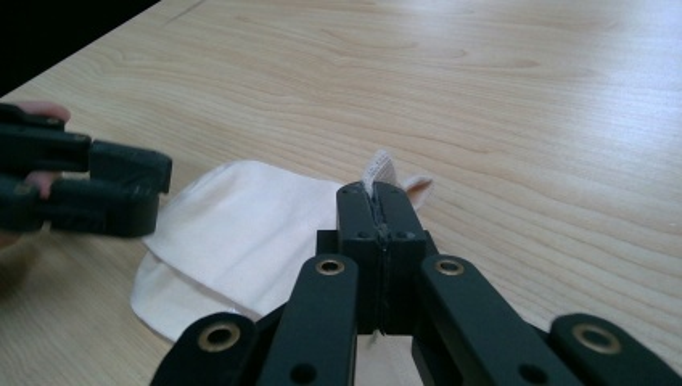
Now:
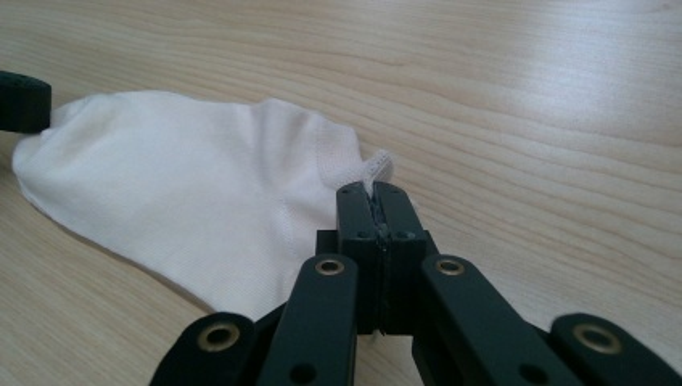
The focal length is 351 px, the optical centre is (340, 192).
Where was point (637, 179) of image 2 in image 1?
out of view
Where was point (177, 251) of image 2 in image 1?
hidden
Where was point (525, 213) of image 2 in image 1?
[622, 322]
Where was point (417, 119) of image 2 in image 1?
[505, 212]
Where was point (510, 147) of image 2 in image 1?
[602, 248]
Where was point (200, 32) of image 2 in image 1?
[294, 109]
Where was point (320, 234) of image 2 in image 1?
on the gripper
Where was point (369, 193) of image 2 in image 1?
on the gripper
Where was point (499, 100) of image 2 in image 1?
[588, 196]
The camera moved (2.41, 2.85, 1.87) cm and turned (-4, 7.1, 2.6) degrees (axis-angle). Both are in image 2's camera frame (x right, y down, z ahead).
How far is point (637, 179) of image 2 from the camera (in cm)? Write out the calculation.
Match in image 1: out of view, so can't triangulate
Estimated depth ≈ 13.6 cm
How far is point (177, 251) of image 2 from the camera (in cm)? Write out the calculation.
Match in image 1: hidden, so can't triangulate
Estimated depth ≈ 12.0 cm
